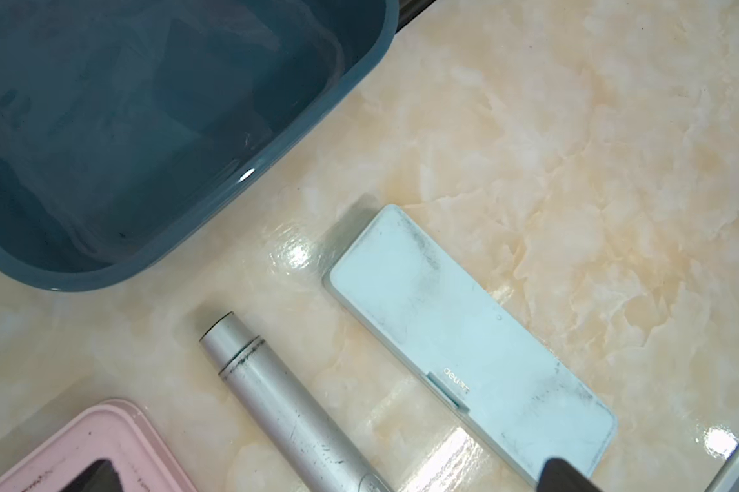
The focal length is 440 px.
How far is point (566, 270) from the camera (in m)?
0.311
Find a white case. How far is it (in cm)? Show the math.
Pixel: (516, 396)
Edges: (353, 242), (593, 470)
Span in pixels = √((593 − 353)² + (470 − 242)²) = 331 px
Real span ≈ 19.2 cm
Depth = focal length × real span ÷ span in pixels = 440 × 19.2 ÷ 331 = 25.5 cm
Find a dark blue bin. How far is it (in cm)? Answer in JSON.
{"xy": [86, 77], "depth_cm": 27.3}
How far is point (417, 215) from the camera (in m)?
0.299
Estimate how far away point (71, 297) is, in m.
0.254
